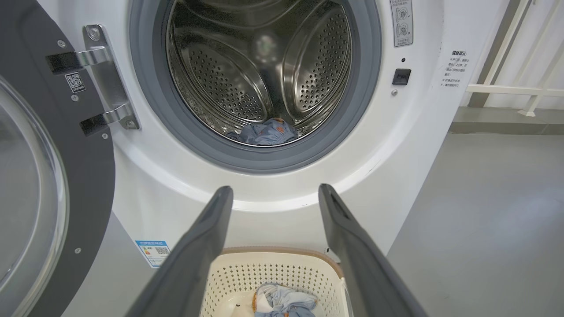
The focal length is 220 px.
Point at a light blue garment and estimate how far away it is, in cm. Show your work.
Location: (287, 300)
Endpoints: (255, 300), (316, 300)
Size in pixels = 316 - 255 = 61 px
Physical size ~ 13.3 cm
Depth = focal length * physical size / size in pixels = 220 * 13.3 / 61 = 48.0 cm
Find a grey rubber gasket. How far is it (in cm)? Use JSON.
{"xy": [245, 159], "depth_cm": 38.4}
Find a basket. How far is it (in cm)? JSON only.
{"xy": [247, 267], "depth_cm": 47.1}
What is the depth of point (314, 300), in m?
0.47
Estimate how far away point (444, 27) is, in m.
0.26
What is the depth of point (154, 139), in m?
0.35
